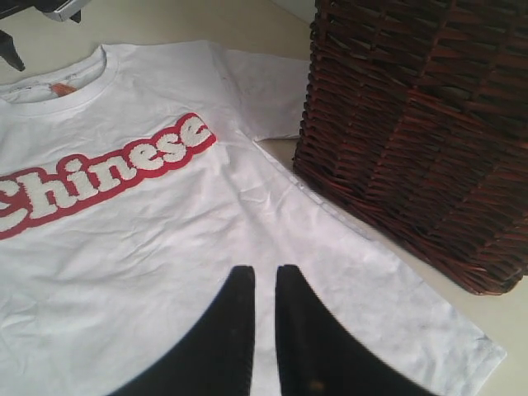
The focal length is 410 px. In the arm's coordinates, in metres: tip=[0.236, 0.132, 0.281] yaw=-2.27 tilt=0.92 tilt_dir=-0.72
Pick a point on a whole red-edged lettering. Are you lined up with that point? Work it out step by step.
Whole red-edged lettering: at (100, 169)
Going straight down, the gripper lands at: (247, 395)
Offset right in the picture: about -0.189 m
Offset up in the picture: about 0.248 m
Picture right, in the arm's axes = (cos(yaw), sin(yaw)) = (cos(-2.27), sin(-2.27)) = (-0.644, -0.765)
Picture up, in the arm's axes = (-sin(yaw), cos(yaw)) = (0.765, -0.644)
Move = offset right * picture right + offset up * picture up = -0.189 * (-0.644, -0.765) + 0.248 * (0.765, -0.644) = (0.311, -0.015) m
New position = tip + move = (0.236, 0.132) + (0.311, -0.015) = (0.547, 0.117) m
Distance to move = sqrt(0.311^2 + (-0.015)^2) = 0.311 m
Lined up (within 0.02 m)? 0.311 >= 0.02, so no
